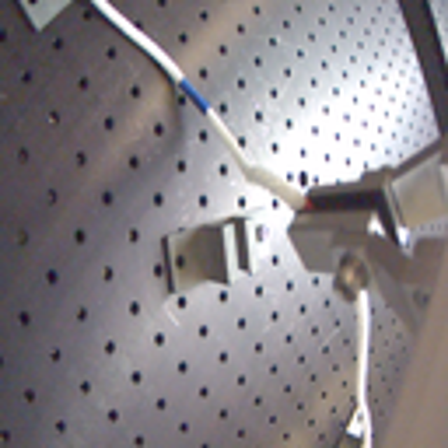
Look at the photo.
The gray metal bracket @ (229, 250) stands 2.9 cm high.
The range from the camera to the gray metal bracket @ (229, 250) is 23.2 cm.
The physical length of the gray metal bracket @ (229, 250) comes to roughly 6.0 cm.
